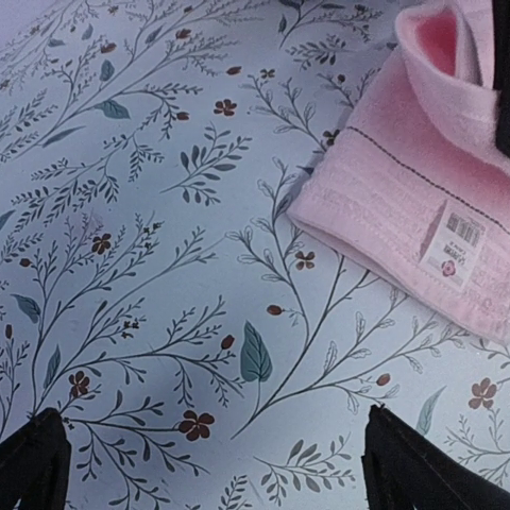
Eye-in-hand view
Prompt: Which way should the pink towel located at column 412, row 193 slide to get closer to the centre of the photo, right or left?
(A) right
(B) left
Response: (B)

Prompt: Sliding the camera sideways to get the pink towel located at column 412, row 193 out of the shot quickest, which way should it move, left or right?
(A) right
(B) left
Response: (B)

